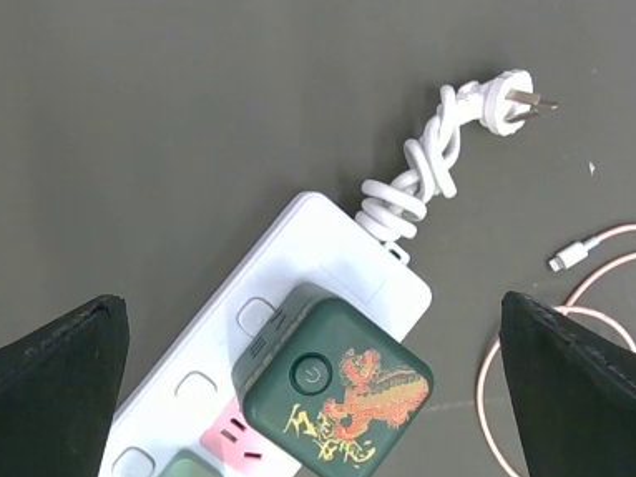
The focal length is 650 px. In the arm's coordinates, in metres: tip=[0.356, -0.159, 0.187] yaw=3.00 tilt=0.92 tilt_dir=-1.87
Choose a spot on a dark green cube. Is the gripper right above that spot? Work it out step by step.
Dark green cube: at (334, 391)
Where the gripper would land: (252, 281)
Error right in the image: about 0.023 m
Error up in the image: about -0.037 m
Image right, in the arm's axes = (cos(yaw), sin(yaw)) = (cos(3.00), sin(3.00)) = (-0.990, 0.141)
Image up, in the arm's axes = (-sin(yaw), cos(yaw)) = (-0.141, -0.990)
Move = error right * image right + error up * image up = 0.023 * (-0.990, 0.141) + (-0.037) * (-0.141, -0.990) = (-0.018, 0.040) m
New position = tip + move = (0.356, -0.159) + (-0.018, 0.040) = (0.338, -0.119) m
Distance to move = sqrt((-0.018)^2 + 0.040^2) = 0.044 m
Lined up (within 0.02 m)? 0.044 >= 0.02, so no
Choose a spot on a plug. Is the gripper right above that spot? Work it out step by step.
Plug: at (503, 102)
Where the gripper would land: (252, 281)
Error right in the image: about 0.121 m
Error up in the image: about 0.083 m
Image right, in the arm's axes = (cos(yaw), sin(yaw)) = (cos(3.00), sin(3.00)) = (-0.990, 0.141)
Image up, in the arm's axes = (-sin(yaw), cos(yaw)) = (-0.141, -0.990)
Move = error right * image right + error up * image up = 0.121 * (-0.990, 0.141) + 0.083 * (-0.141, -0.990) = (-0.131, -0.065) m
New position = tip + move = (0.356, -0.159) + (-0.131, -0.065) = (0.225, -0.224) m
Distance to move = sqrt((-0.131)^2 + (-0.065)^2) = 0.146 m
Lined up (within 0.02 m)? 0.146 >= 0.02, so no
